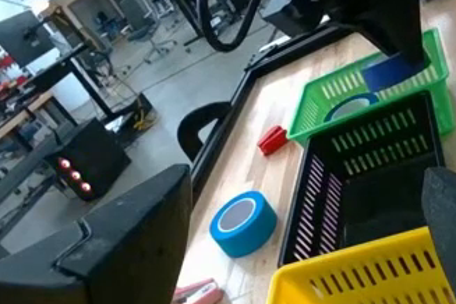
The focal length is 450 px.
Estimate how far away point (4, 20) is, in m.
3.478
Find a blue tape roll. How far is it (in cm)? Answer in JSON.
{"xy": [244, 222], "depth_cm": 40.8}
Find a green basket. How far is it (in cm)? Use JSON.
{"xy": [338, 85], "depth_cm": 49.7}
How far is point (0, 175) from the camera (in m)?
3.394
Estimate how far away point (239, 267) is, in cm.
40.0
